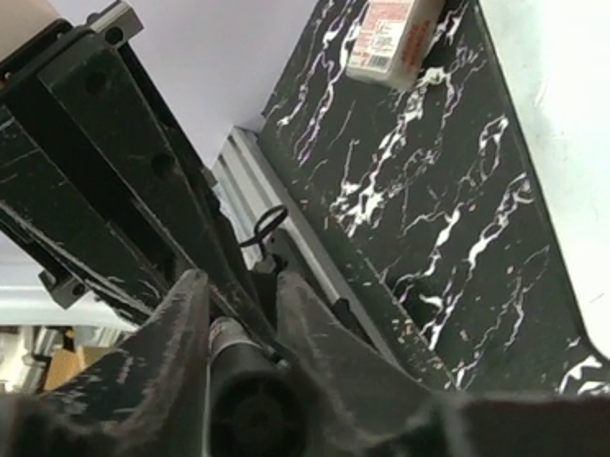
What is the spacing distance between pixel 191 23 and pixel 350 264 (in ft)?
1.117

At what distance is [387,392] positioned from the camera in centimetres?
8.1

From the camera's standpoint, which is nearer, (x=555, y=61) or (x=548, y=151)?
(x=555, y=61)

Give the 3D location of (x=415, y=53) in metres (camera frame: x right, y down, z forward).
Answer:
(0.089, -0.142, 0.522)

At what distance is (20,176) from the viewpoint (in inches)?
7.12

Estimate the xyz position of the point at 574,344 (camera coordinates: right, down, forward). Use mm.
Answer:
(149, 64, 369)

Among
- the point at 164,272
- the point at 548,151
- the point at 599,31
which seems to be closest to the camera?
the point at 164,272

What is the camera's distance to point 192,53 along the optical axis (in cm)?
72.2

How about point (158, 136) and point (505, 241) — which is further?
point (505, 241)

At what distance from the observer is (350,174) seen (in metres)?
0.583

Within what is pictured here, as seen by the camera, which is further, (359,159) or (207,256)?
(359,159)

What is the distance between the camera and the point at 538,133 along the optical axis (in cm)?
30.1

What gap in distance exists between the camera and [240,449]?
0.092 metres

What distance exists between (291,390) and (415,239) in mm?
408

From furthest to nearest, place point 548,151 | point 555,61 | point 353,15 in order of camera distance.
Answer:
point 353,15, point 548,151, point 555,61

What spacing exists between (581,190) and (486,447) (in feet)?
0.947

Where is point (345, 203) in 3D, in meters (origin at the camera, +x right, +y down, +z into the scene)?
(0.035, -0.022, 0.578)

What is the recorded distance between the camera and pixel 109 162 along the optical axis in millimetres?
190

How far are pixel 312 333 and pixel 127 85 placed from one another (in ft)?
0.374

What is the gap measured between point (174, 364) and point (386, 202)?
0.452m

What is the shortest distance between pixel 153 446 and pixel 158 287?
144 mm

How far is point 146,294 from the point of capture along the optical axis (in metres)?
0.203

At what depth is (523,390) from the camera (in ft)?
1.279
